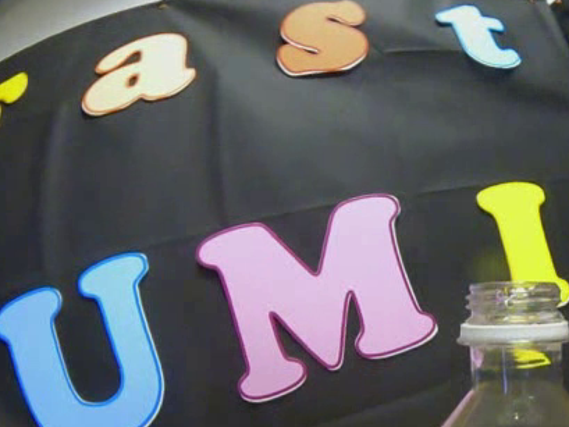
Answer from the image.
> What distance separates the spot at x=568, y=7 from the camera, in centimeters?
Around 116.0 centimeters.
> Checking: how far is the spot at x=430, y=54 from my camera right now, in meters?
That's 0.994 meters.
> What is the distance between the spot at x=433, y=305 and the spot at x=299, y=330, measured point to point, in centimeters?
roughly 23.6 centimeters
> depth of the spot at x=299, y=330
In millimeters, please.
Depth: 693 millimeters.
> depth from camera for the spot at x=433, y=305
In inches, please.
Its depth is about 28.7 inches.
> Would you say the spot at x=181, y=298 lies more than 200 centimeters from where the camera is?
no
